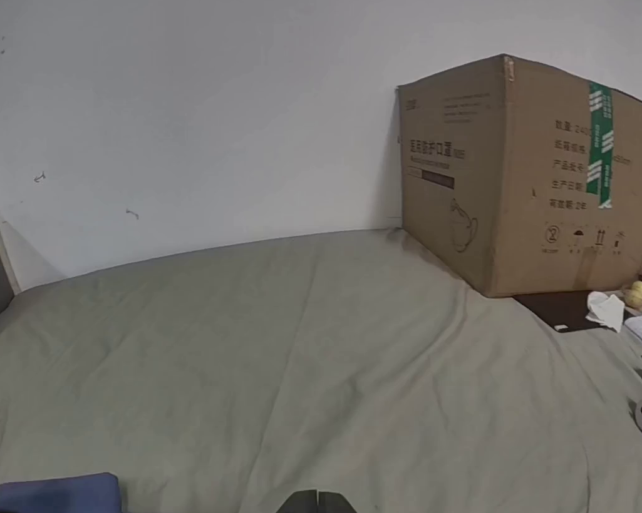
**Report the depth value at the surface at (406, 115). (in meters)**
1.105 m

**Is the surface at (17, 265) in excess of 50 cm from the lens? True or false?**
true

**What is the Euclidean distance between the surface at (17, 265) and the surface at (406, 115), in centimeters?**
152.0 cm

